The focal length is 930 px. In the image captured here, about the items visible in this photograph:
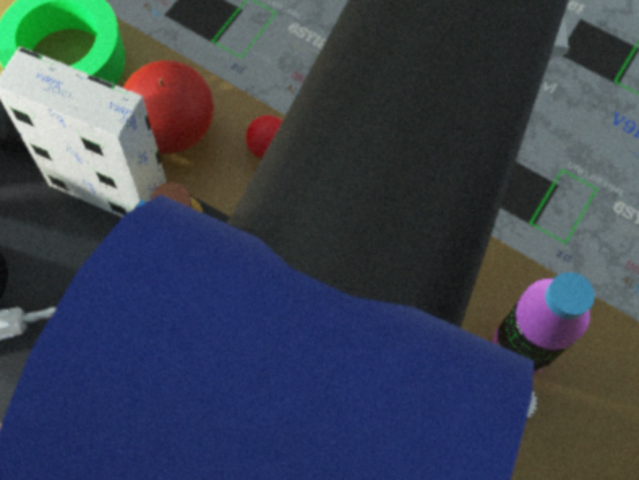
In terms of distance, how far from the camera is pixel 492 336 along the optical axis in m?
0.790

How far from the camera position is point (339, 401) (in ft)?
0.755

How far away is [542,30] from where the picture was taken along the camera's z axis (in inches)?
13.79

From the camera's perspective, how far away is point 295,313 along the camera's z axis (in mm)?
245

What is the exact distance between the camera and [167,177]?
2.724 ft

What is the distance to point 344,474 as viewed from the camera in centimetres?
22.4

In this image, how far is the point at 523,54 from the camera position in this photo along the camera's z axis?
33.6 centimetres

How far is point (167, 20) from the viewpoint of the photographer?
1.675 metres

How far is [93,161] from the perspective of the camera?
0.711 m
